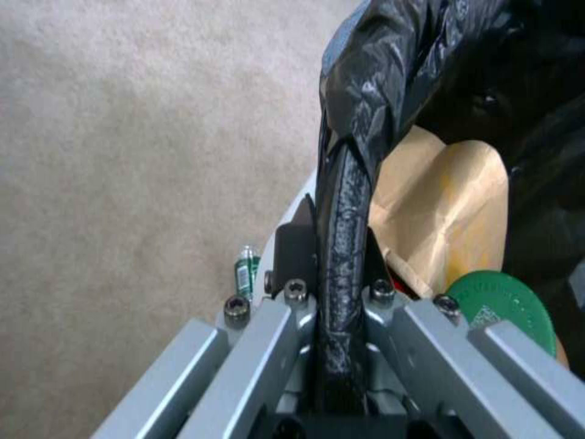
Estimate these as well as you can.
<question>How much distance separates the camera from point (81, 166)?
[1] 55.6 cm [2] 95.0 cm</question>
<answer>1</answer>
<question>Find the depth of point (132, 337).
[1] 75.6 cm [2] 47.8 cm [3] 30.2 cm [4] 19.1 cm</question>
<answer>2</answer>
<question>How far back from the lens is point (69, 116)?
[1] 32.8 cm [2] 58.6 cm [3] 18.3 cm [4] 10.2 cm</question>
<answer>2</answer>
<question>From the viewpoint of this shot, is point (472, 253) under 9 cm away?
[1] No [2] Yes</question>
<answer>1</answer>
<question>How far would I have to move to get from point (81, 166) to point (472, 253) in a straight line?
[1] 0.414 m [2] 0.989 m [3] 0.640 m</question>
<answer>3</answer>
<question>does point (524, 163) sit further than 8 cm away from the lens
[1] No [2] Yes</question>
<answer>2</answer>
